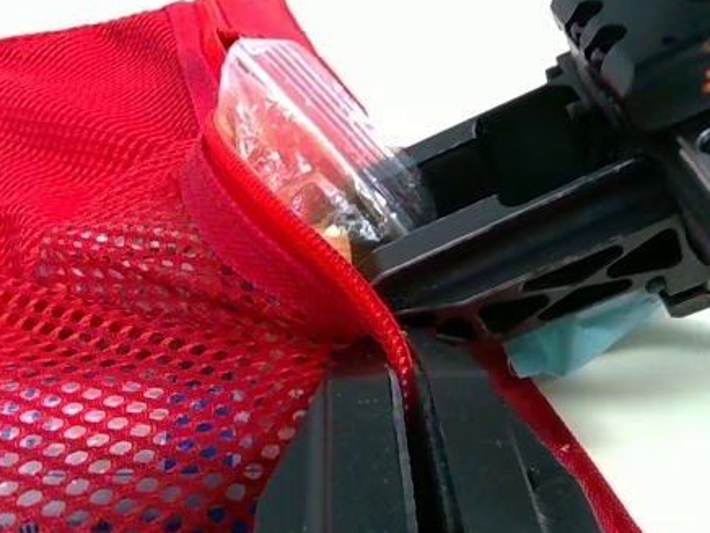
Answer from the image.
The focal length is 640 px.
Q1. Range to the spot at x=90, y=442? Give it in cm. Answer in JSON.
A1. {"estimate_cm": 10.2}

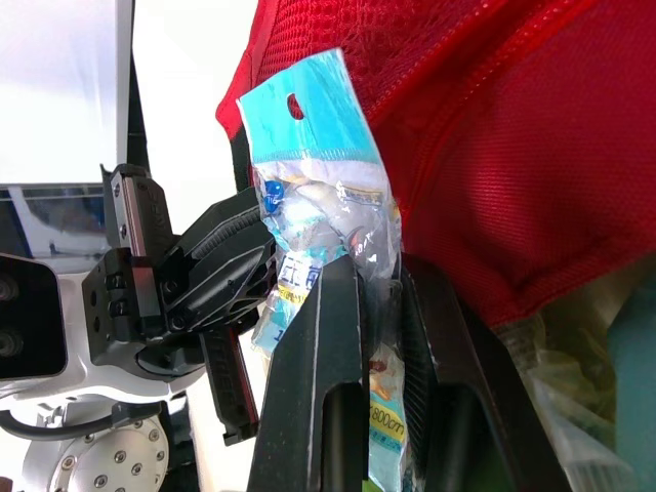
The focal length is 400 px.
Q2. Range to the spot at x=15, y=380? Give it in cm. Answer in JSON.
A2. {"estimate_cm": 12.3}

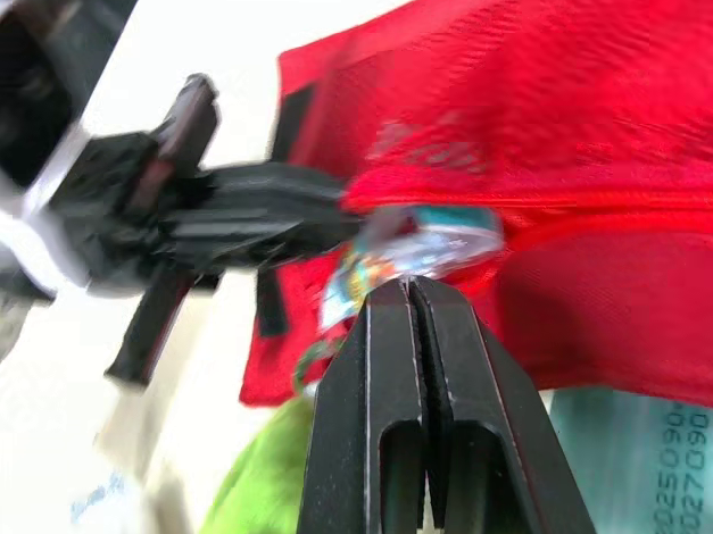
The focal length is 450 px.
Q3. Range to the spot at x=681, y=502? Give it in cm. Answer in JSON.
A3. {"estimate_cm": 9.4}

